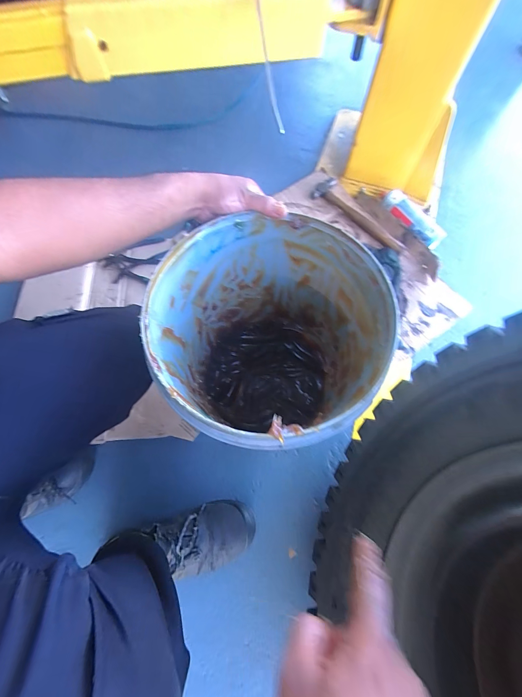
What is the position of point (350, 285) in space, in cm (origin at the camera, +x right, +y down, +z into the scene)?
(13.5, -9.5, 41.8)

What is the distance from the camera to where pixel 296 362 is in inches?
25.58

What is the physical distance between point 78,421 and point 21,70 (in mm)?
851

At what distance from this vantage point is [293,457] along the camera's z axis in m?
0.61

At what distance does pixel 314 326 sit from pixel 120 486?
54.3cm

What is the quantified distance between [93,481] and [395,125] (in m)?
1.19

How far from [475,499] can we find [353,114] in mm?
1410

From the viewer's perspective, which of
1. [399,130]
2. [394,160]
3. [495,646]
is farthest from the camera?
[394,160]

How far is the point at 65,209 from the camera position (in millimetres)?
295

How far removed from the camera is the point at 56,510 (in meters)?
0.55

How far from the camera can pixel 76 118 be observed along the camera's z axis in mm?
1145

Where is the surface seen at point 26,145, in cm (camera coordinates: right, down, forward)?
(-103.3, -89.0, 121.9)

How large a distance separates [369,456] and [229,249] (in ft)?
1.26

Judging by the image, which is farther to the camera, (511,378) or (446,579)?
(446,579)

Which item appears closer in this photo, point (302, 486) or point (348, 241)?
point (348, 241)

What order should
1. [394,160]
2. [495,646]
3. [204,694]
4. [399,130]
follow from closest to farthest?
[495,646] → [204,694] → [399,130] → [394,160]

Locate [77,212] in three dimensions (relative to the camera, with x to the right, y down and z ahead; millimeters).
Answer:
(-199, -148, 301)

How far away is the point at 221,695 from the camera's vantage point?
0.47m

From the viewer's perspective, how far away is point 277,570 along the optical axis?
1.735 ft

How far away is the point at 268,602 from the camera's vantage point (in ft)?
1.69

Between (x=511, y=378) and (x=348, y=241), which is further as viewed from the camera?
(x=348, y=241)

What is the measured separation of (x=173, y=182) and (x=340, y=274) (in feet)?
0.85

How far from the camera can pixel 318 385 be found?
0.61 metres
